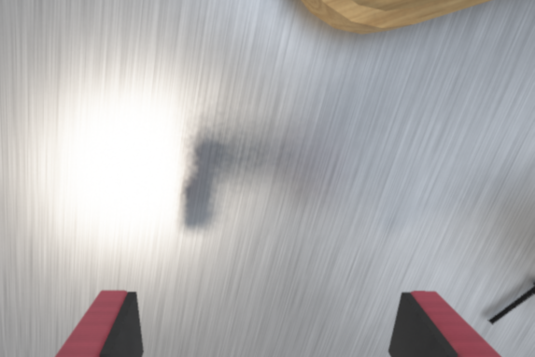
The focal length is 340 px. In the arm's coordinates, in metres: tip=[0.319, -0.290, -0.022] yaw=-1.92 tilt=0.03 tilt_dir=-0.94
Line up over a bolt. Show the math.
Bolt: pixel (513, 306)
Going straight down, the gripper lands at: (253, 236)
Offset right in the picture ~ 0.118 m
Offset up in the picture ~ -0.034 m
Picture right, in the arm's axes = (cos(yaw), sin(yaw)) = (cos(-1.92), sin(-1.92)) = (-0.342, -0.940)
Picture up, in the arm's axes = (-sin(yaw), cos(yaw)) = (0.940, -0.342)
Move = offset right * picture right + offset up * picture up = 0.118 * (-0.342, -0.940) + (-0.034) * (0.940, -0.342) = (-0.072, -0.099) m
Goal = tip + move = (0.319, -0.290) + (-0.072, -0.099) = (0.247, -0.389) m
Distance to move = sqrt((-0.072)**2 + (-0.099)**2) = 0.122 m
Lined up already (within 0.02 m)? 0.122 >= 0.02, so no
